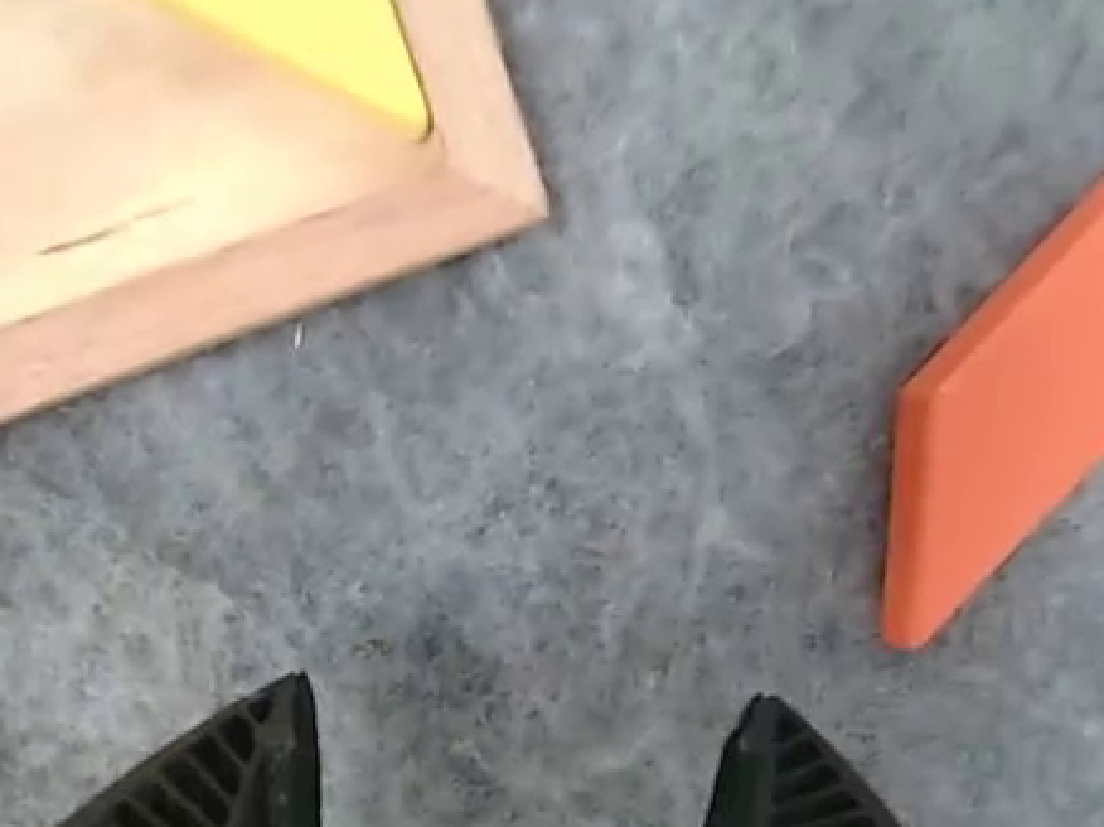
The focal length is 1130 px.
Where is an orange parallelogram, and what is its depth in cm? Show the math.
Location: (1034, 399)
Opposite edges: (960, 325), (1103, 460)
Size in pixels = √((1103 - 960)² + (460 - 325)²) = 197 px
Physical size ≈ 2.8 cm
Depth = focal length · physical size / size in pixels = 1130 · 2.8 / 197 = 16.1 cm
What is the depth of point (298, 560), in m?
0.15
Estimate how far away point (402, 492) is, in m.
0.15
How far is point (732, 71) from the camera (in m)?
0.15
